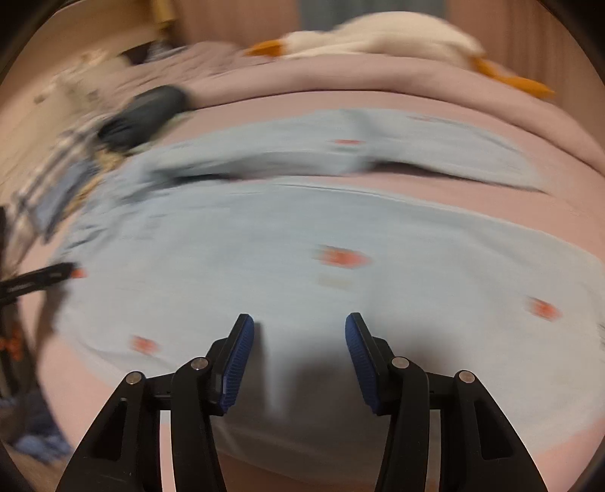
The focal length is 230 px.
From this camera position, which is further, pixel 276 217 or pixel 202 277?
pixel 276 217

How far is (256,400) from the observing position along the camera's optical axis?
0.09m

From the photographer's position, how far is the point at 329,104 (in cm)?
33.1

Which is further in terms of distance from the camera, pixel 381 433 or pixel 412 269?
pixel 412 269

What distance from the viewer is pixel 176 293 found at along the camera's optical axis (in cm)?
13.5

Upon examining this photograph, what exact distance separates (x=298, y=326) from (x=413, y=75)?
0.47 metres

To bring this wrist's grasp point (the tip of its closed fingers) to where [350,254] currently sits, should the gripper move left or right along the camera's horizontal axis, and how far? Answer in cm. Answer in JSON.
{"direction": "right", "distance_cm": 2.7}

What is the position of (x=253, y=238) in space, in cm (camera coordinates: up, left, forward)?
(1.4, 3.3, 15.6)

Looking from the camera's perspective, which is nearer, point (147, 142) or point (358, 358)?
point (358, 358)

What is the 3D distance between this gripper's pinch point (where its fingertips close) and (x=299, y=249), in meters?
0.04

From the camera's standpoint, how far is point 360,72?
1.104ft

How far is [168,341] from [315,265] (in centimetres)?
9.8

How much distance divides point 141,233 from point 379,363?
0.718ft

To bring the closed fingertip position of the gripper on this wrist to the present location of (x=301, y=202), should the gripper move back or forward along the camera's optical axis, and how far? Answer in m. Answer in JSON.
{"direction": "forward", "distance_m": 0.043}

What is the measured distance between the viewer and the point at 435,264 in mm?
124

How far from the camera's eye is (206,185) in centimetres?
20.7

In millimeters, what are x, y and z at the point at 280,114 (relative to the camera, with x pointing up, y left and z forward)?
(228, 37, 324)

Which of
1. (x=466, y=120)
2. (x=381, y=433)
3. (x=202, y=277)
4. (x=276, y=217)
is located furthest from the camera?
(x=466, y=120)

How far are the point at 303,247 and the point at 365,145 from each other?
0.13m

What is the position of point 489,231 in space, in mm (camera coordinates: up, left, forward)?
(20, -136, 132)

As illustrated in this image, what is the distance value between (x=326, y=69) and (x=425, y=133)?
286mm

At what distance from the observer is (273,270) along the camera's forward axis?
13.7cm

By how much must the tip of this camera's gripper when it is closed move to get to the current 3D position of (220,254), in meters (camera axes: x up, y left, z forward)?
(0.039, 0.056, 0.021)

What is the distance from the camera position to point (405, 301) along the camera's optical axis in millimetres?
113

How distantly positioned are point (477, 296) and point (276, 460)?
0.434 feet

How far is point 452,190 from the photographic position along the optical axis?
16.3 cm

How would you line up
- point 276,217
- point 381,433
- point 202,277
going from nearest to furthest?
point 381,433 < point 202,277 < point 276,217
